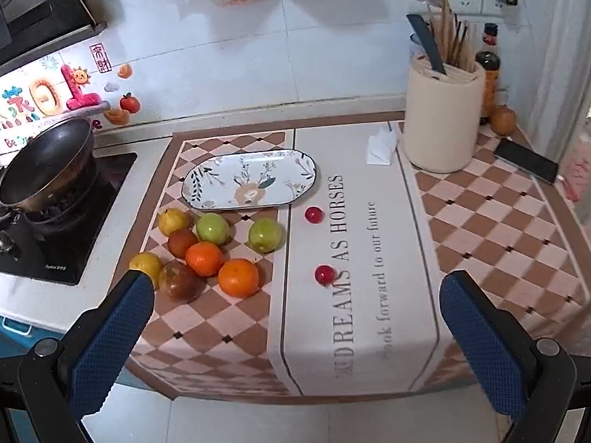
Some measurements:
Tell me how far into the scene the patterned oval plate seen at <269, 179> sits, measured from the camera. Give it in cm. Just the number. 70.7
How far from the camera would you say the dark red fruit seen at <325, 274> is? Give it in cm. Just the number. 51.9
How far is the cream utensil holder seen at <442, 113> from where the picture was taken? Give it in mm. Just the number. 575
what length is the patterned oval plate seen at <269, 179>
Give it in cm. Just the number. 28.1
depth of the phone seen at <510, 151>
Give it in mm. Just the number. 664
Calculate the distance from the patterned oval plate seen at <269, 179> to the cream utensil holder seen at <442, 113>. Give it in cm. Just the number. 36.3
